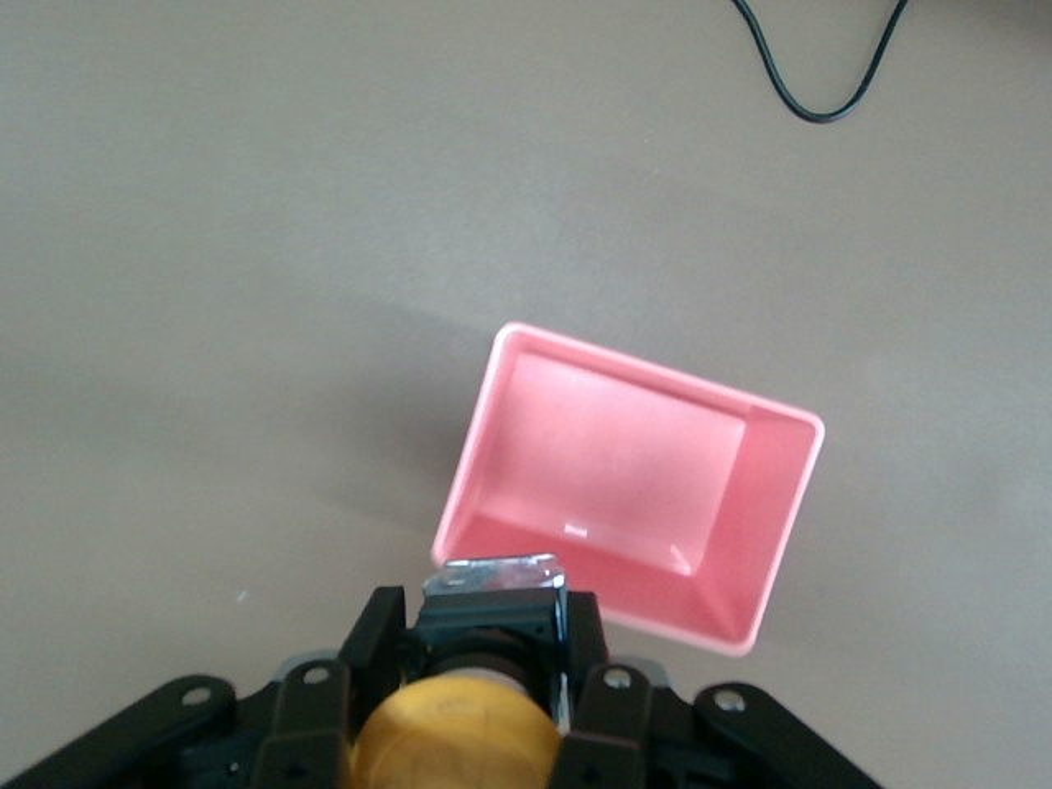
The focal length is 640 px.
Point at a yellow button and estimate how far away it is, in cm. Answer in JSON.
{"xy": [457, 745], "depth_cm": 10.4}
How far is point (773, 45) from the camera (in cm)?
32.4
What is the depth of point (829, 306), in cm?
33.4
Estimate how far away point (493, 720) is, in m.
0.10
